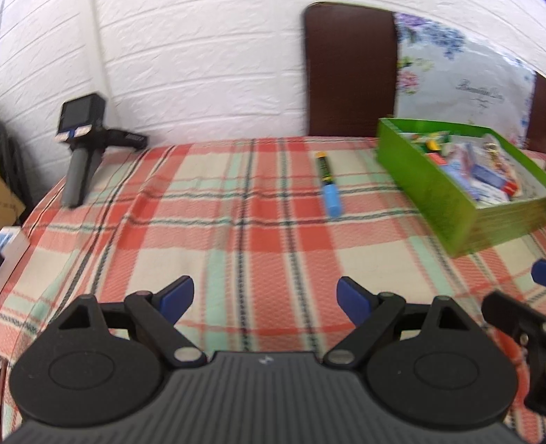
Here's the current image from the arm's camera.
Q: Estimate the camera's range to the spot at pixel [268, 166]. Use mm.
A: 361 millimeters
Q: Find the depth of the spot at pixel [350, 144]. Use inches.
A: 16.3 inches
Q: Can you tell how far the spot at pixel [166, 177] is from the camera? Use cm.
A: 34.3 centimeters
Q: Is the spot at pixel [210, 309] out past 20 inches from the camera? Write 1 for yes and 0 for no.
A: 0
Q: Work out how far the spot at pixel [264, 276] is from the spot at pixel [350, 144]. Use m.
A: 0.299 meters
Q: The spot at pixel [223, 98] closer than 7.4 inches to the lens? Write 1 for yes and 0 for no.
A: 0
